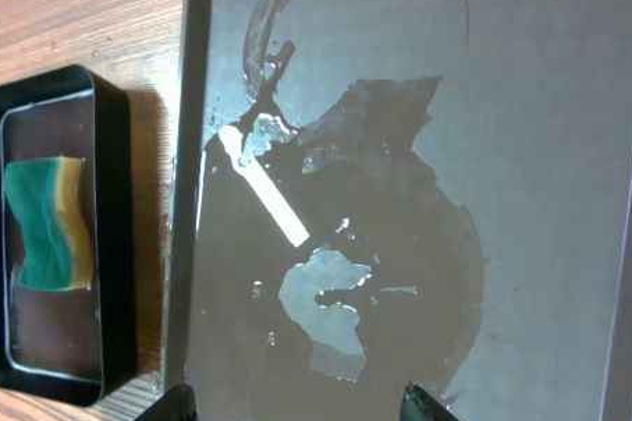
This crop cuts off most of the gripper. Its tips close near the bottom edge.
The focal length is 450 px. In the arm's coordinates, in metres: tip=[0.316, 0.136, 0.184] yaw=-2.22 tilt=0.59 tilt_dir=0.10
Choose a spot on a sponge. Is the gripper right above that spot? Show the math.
Sponge: pixel (49, 219)
Going straight down, the gripper lands at: (434, 296)
Error right in the image ≈ -0.309 m
Error up in the image ≈ 0.049 m
Image right, in the arm's axes = (cos(yaw), sin(yaw)) = (cos(-2.22), sin(-2.22)) = (-0.605, -0.797)
Image up, in the arm's axes = (-sin(yaw), cos(yaw)) = (0.797, -0.605)
Move = error right × image right + error up × image up = -0.309 × (-0.605, -0.797) + 0.049 × (0.797, -0.605) = (0.226, 0.217) m
Goal = tip + move = (0.316, 0.136) + (0.226, 0.217) = (0.542, 0.353) m
Length of the move = √(0.226² + 0.217²) = 0.313 m
Lined up (within 0.02 m)? 0.313 ≥ 0.02, so no
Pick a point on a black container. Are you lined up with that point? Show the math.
Black container: pixel (114, 229)
Going straight down, the gripper lands at: (434, 296)
Error right in the image ≈ -0.246 m
Error up in the image ≈ 0.041 m
Image right, in the arm's axes = (cos(yaw), sin(yaw)) = (cos(-2.22), sin(-2.22)) = (-0.605, -0.797)
Image up, in the arm's axes = (-sin(yaw), cos(yaw)) = (0.797, -0.605)
Move = error right × image right + error up × image up = -0.246 × (-0.605, -0.797) + 0.041 × (0.797, -0.605) = (0.182, 0.171) m
Goal = tip + move = (0.316, 0.136) + (0.182, 0.171) = (0.498, 0.307) m
Length of the move = √(0.182² + 0.171²) = 0.250 m
Lined up (within 0.02 m)? 0.250 ≥ 0.02, so no
